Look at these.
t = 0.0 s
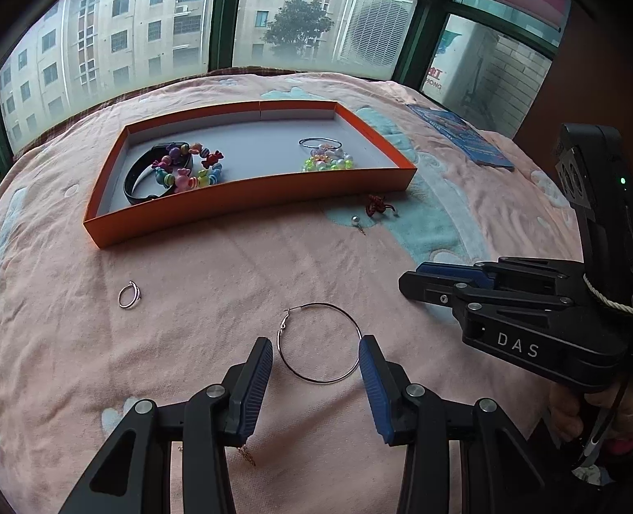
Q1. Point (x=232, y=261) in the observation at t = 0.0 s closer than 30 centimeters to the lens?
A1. Yep

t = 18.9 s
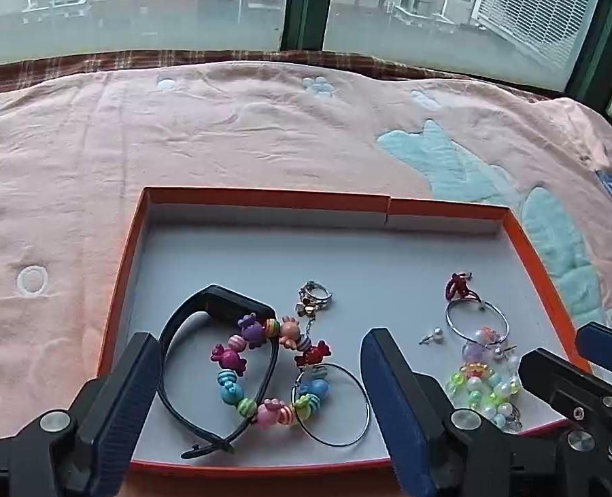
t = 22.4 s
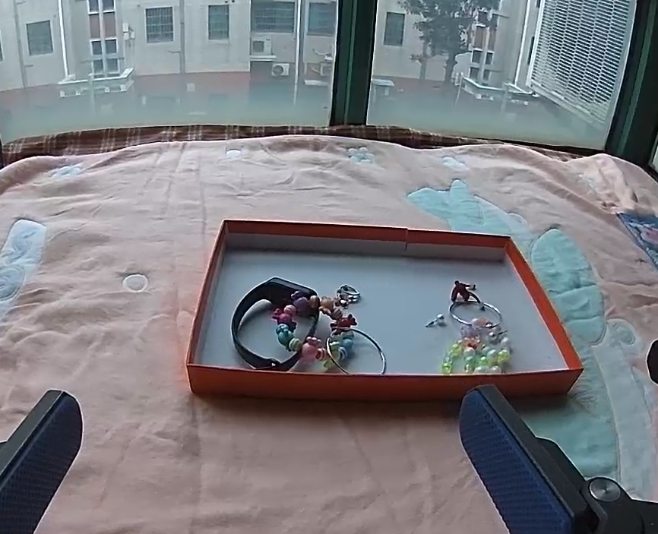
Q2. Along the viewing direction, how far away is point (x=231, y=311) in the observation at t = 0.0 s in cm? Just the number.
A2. 14.0

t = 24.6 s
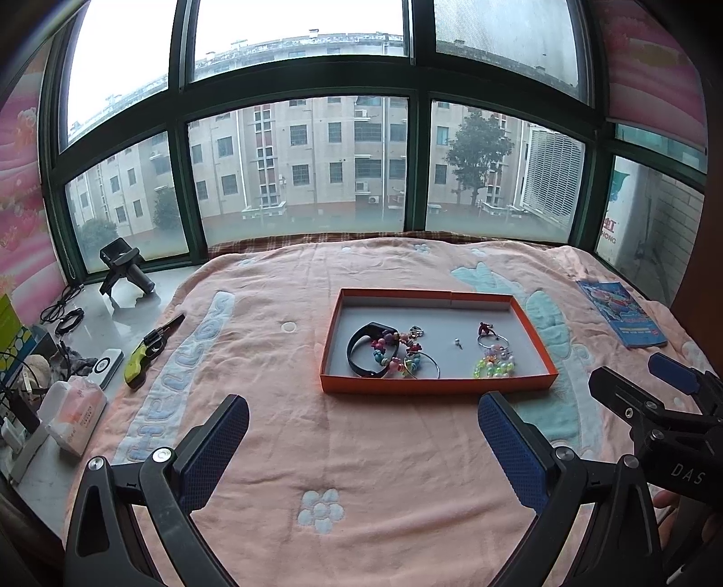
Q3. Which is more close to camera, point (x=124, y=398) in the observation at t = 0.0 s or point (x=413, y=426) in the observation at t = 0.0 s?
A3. point (x=413, y=426) in the observation at t = 0.0 s

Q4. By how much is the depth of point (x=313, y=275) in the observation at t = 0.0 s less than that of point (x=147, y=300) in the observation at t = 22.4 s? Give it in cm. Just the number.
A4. 22.0

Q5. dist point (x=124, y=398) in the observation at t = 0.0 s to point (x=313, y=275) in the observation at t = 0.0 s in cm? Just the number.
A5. 14.4

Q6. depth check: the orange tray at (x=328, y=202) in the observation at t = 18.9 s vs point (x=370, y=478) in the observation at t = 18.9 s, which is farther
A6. orange tray at (x=328, y=202) in the observation at t = 18.9 s

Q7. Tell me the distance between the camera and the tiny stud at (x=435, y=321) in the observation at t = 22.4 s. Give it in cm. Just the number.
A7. 39.8

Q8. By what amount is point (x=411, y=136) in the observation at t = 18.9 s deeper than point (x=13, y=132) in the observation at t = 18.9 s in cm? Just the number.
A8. 10.4

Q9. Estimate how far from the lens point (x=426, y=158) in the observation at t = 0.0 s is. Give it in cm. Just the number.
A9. 33.1

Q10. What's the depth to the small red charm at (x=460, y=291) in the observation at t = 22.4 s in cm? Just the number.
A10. 42.3

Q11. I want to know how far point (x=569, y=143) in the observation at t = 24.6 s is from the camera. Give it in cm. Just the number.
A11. 56.0

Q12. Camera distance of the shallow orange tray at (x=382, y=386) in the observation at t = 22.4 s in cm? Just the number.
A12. 31.4

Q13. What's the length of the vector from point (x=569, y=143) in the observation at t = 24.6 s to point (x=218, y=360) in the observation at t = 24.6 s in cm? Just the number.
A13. 106.3

